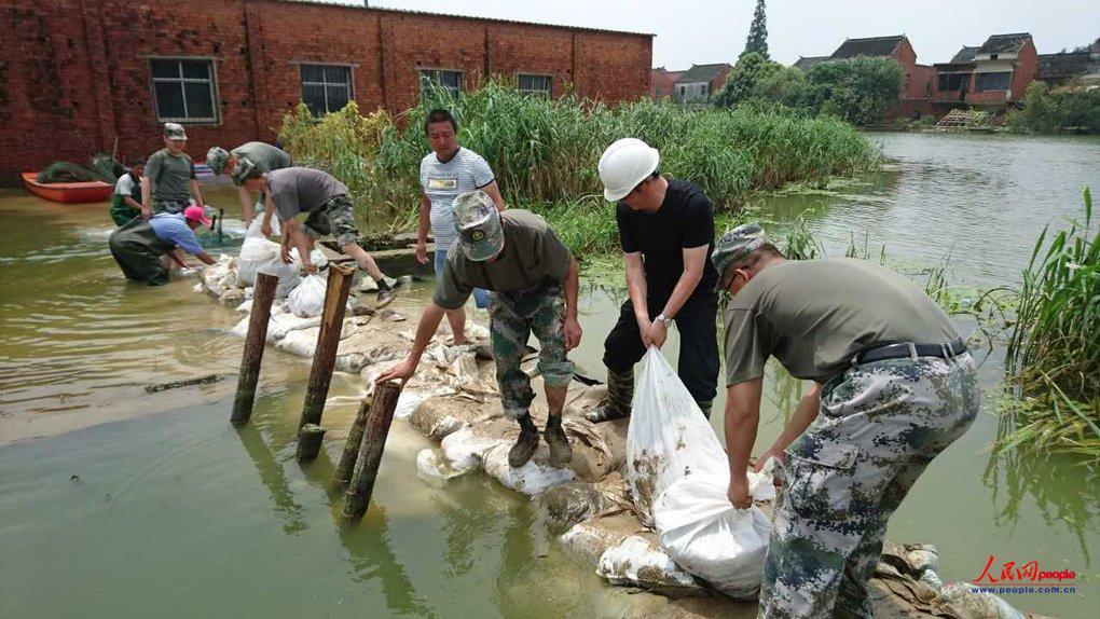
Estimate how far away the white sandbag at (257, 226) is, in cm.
593.0
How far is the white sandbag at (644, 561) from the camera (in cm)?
238.9
